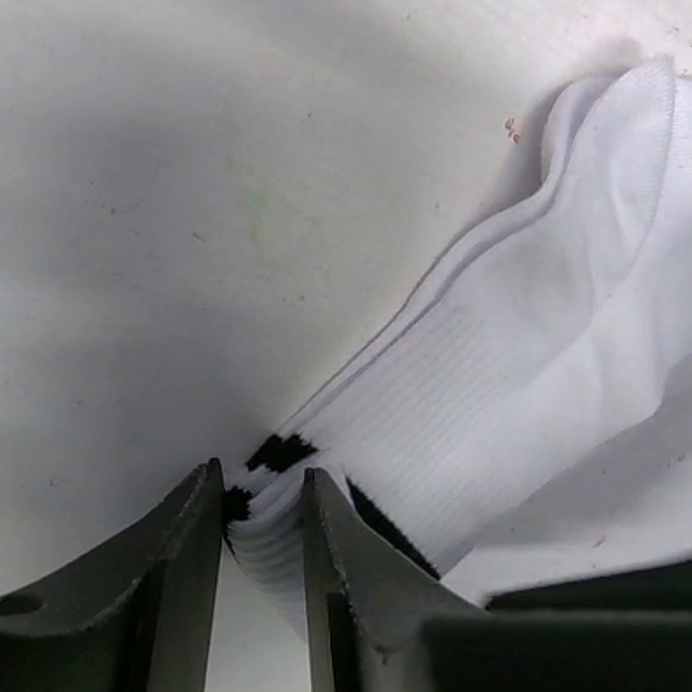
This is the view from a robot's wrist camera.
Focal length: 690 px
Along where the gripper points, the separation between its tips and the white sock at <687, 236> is 7 centimetres.
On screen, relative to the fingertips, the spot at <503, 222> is higher.
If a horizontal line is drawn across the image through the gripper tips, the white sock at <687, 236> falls above it.
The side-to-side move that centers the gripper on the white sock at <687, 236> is 11 centimetres right.
